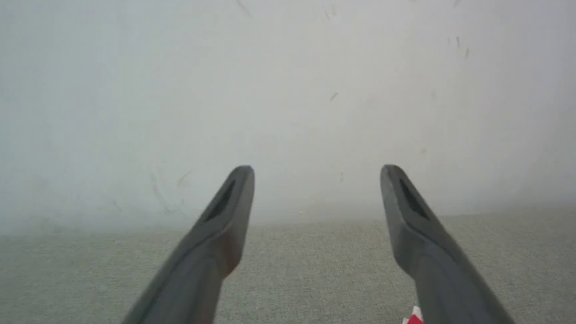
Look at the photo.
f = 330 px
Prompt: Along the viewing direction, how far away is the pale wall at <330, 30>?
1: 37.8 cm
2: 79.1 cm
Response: 1

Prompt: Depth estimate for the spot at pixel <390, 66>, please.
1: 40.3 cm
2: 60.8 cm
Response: 1

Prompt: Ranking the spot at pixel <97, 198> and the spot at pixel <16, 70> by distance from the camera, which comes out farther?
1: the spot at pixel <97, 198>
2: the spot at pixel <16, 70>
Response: 1

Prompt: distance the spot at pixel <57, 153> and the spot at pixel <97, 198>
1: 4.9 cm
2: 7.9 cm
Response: 2

